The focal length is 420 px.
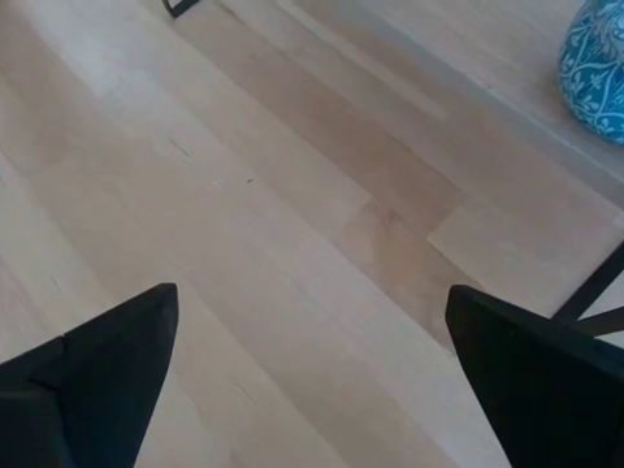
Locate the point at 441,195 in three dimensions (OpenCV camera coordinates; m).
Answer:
(0.093, -0.028, 0.315)

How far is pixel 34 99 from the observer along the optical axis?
0.365 meters

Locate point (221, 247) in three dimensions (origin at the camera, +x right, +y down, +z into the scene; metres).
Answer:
(-0.067, 0.010, 0.308)

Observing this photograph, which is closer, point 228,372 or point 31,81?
point 228,372

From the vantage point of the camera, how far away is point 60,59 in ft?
1.245

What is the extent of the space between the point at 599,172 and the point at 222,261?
22.7 centimetres

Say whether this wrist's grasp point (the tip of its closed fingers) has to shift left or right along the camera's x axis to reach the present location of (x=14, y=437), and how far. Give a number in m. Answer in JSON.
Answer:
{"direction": "left", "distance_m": 0.037}

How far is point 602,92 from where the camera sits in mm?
139

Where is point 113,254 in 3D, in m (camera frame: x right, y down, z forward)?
(-0.151, 0.015, 0.310)

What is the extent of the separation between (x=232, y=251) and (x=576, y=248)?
0.775 ft

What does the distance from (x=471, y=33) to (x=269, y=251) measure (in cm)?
18.7

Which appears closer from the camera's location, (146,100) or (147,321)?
(147,321)

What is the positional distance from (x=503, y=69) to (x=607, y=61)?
40mm

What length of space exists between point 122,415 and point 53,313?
0.272 metres

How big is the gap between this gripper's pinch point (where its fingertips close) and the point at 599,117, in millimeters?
114

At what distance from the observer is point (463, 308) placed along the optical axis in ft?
0.339

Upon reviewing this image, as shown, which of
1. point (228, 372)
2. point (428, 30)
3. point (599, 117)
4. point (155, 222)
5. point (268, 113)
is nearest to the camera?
point (599, 117)

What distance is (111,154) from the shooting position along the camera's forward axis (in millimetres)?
341

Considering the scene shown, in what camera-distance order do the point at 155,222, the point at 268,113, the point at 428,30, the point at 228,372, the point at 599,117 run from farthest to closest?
the point at 268,113
the point at 155,222
the point at 228,372
the point at 428,30
the point at 599,117

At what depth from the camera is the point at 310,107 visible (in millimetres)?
346

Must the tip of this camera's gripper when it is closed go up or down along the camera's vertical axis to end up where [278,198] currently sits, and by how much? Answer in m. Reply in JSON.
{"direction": "up", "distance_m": 0.046}

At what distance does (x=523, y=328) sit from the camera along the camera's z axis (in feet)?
0.274

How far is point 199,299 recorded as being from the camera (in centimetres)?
29.6

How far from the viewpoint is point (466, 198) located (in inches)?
12.34

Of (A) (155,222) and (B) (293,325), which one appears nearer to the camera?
(B) (293,325)

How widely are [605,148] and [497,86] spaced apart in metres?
0.043

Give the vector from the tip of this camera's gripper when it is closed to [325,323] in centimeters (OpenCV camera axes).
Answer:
(0.7, 4.2, 17.7)
